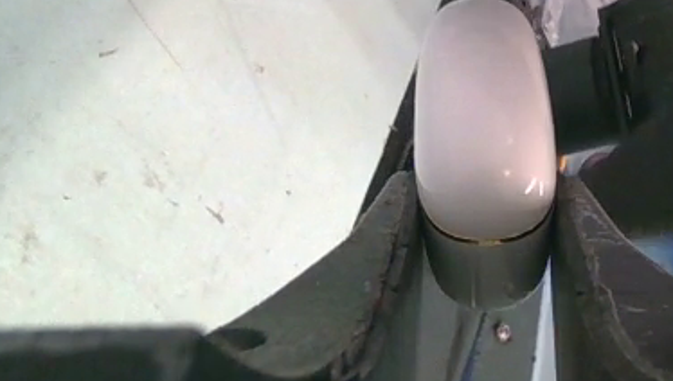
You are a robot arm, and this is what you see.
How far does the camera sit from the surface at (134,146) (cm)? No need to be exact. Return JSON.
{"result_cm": 23}
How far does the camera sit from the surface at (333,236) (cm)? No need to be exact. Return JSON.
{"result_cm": 30}
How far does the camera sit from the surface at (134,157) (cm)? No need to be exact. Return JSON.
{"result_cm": 23}
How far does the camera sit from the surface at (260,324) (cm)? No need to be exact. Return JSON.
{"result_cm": 9}
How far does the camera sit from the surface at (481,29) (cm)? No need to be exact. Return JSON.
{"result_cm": 13}
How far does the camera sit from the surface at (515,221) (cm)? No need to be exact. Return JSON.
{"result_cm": 12}
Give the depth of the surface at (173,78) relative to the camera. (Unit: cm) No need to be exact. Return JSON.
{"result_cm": 25}
